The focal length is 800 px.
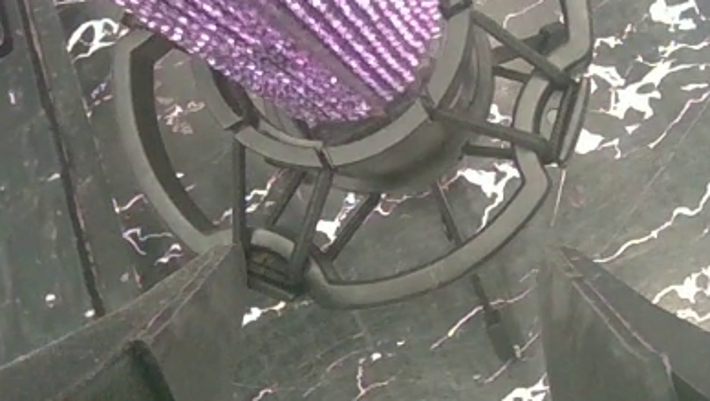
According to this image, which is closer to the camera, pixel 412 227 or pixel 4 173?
pixel 412 227

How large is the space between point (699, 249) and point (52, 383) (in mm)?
324

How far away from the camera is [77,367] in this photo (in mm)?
90

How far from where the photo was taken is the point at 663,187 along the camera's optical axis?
36.5 cm

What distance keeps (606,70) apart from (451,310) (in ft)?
0.476

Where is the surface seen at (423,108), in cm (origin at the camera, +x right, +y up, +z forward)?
(1.2, 1.6, 13.7)

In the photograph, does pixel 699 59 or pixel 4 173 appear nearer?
pixel 699 59

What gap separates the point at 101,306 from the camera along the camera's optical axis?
449 mm

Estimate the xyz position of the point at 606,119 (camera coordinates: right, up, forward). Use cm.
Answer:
(12.5, 4.0, 38.6)

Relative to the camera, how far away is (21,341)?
1.497 feet

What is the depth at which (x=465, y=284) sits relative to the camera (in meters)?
0.382

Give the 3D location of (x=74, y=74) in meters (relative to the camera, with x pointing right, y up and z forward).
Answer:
(-0.180, 0.082, 0.519)

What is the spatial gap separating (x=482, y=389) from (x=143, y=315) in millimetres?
278

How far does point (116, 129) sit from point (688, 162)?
328 mm

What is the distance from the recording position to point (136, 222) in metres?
0.459

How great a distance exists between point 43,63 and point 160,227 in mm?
166

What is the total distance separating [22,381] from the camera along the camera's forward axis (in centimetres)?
8.6

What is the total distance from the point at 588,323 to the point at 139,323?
0.196 ft

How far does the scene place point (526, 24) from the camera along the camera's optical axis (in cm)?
42.0

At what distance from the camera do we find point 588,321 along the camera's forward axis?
10.8 cm

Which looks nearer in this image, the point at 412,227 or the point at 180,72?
the point at 412,227
